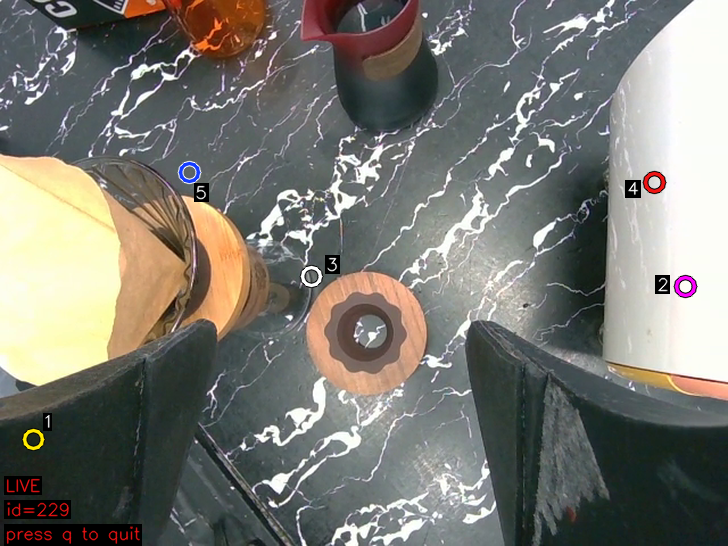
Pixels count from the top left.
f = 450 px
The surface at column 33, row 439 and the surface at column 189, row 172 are 41.4 centimetres apart.
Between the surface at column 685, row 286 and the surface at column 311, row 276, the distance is 28.5 centimetres.
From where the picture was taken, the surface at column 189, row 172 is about 43.7 centimetres away.
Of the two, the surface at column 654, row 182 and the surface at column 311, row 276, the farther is the surface at column 311, row 276.
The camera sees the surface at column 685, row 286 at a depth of 18.7 centimetres.
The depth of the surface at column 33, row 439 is 6.3 centimetres.
